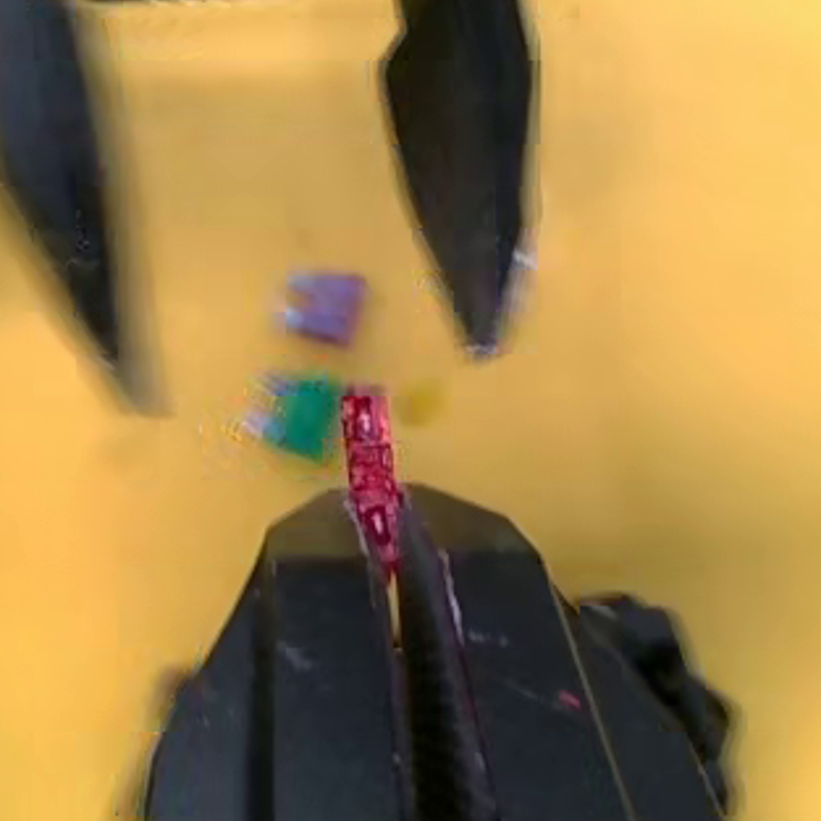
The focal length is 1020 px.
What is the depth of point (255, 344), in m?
0.237
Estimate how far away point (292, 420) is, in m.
0.225
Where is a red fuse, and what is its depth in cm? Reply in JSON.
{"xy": [371, 478], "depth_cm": 9.4}
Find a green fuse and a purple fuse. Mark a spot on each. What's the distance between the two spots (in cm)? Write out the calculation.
Green fuse: at (297, 413), depth: about 22.5 cm
Purple fuse: at (329, 302), depth: about 24.0 cm
Difference across the image: about 2.7 cm
Depth difference = 24.0 - 22.5 = 1.5 cm
Total distance = sqrt(difference across the image^2 + depth difference^2) = sqrt(2.7^2 + 1.5^2) = 3.1 cm
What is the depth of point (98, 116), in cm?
12.7
